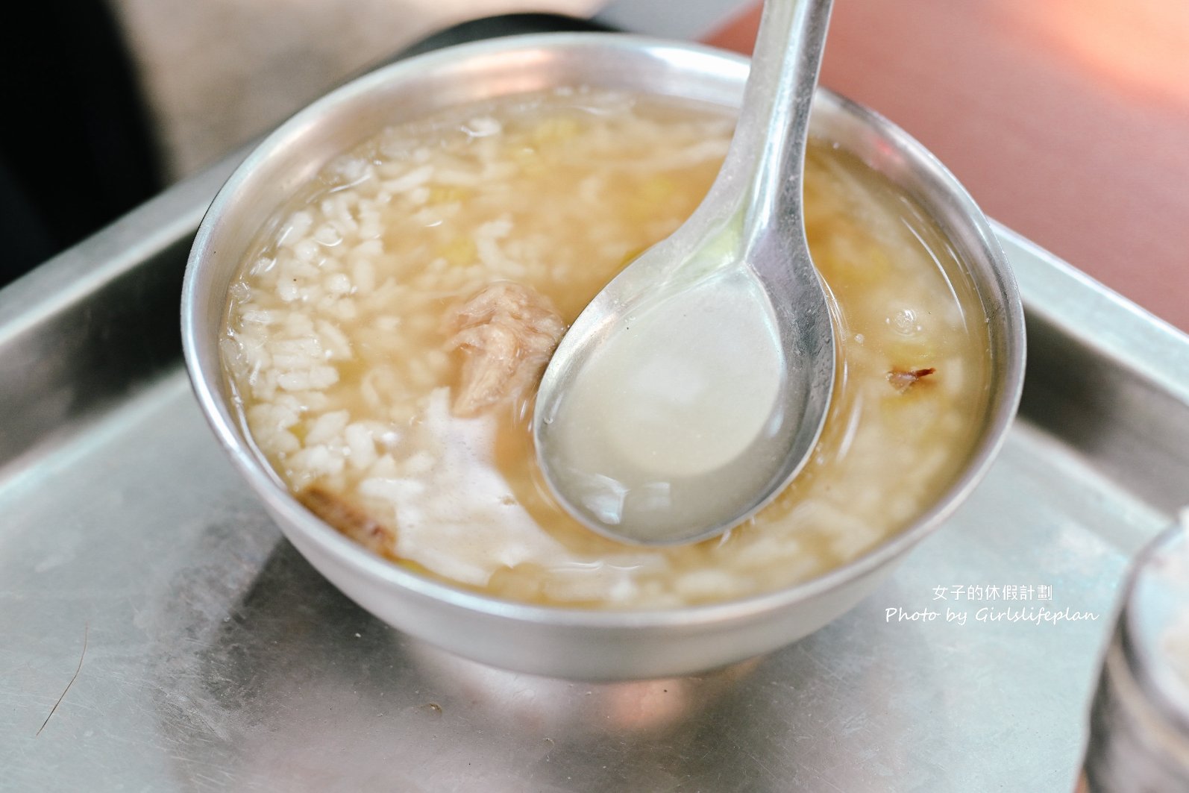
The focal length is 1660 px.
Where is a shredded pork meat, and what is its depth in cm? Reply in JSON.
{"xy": [502, 344], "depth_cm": 26.2}
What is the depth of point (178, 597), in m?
0.271
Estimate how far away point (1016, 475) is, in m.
0.297
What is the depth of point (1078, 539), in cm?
28.8
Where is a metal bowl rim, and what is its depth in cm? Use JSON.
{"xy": [586, 615], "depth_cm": 21.7}
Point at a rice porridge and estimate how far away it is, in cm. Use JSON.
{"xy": [488, 303], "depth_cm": 27.0}
